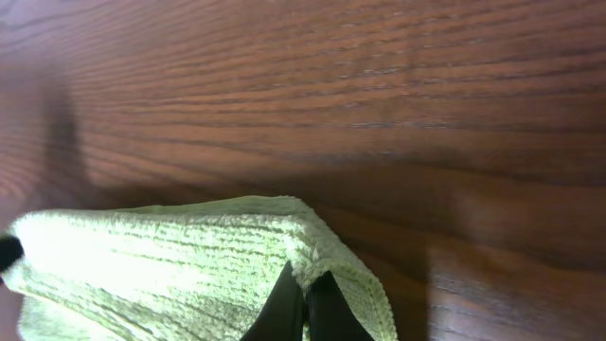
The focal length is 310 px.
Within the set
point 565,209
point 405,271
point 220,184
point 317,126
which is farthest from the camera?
point 220,184

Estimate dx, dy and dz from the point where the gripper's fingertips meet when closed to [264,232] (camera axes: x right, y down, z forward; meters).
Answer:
(-0.015, -0.007, 0.041)

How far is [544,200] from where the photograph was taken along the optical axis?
10.1 centimetres

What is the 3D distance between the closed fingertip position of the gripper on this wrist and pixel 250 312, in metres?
0.07

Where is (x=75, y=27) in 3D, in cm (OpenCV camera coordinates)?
(-23.1, -14.5, 31.3)

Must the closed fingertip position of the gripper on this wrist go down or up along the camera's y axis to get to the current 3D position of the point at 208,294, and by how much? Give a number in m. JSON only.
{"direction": "down", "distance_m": 0.032}

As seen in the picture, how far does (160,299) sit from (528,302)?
0.18 meters

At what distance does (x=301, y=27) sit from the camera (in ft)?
0.52

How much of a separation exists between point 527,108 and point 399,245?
2.66 inches

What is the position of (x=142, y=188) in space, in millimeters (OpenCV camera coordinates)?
(-116, 14, 225)

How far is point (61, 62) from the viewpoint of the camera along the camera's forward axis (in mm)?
325

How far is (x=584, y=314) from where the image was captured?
0.307ft

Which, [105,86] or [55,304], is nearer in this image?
[55,304]

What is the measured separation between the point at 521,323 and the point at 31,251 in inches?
12.64

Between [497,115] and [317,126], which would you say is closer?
[497,115]

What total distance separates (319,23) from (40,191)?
35.4cm

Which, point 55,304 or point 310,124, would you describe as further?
point 55,304

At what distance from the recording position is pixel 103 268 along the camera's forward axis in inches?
8.34

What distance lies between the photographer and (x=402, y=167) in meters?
0.13

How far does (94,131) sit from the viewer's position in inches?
10.76

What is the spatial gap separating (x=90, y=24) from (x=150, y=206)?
0.21 meters

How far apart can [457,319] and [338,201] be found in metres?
0.06

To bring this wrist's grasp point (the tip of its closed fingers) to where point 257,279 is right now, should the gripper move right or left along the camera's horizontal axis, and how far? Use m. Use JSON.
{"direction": "left", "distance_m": 0.020}

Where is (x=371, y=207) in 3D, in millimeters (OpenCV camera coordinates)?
(31, 17, 132)

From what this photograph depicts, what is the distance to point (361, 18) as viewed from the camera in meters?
0.14

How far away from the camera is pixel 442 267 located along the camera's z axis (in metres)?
0.12

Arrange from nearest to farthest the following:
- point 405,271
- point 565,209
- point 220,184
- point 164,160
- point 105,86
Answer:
point 565,209 → point 405,271 → point 220,184 → point 164,160 → point 105,86
